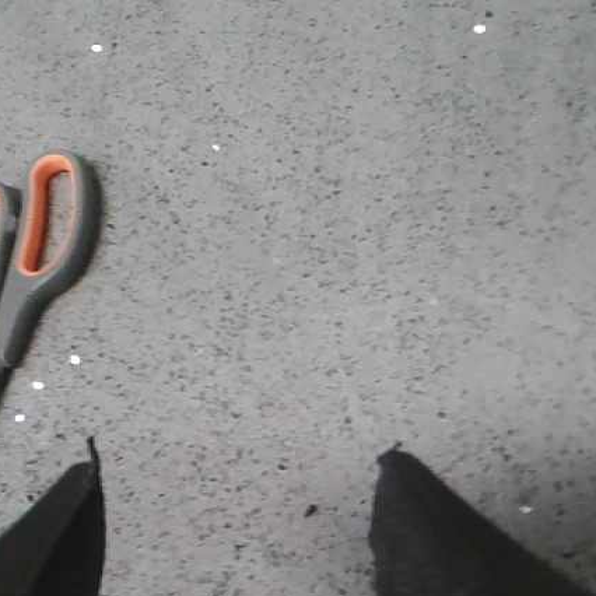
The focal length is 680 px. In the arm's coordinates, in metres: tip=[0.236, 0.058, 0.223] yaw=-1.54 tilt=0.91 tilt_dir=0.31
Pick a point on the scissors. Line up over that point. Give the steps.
Scissors: pixel (10, 283)
Going straight down, the gripper lands at: (374, 587)
Error right in the picture ≈ -0.134 m
Error up in the picture ≈ 0.128 m
Picture right, in the arm's axes = (cos(yaw), sin(yaw)) = (cos(-1.54), sin(-1.54)) = (0.031, -1.000)
Picture up, in the arm's axes = (-sin(yaw), cos(yaw)) = (1.000, 0.031)
Move = error right · picture right + error up · picture up = -0.134 · (0.031, -1.000) + 0.128 · (1.000, 0.031) = (0.124, 0.138) m
New position = tip + move = (0.236, 0.058) + (0.124, 0.138) = (0.360, 0.196) m
Distance to move = √(0.124² + 0.138²) = 0.186 m
Lined up before moving (within 0.02 m)? 0.186 ≥ 0.02, so no
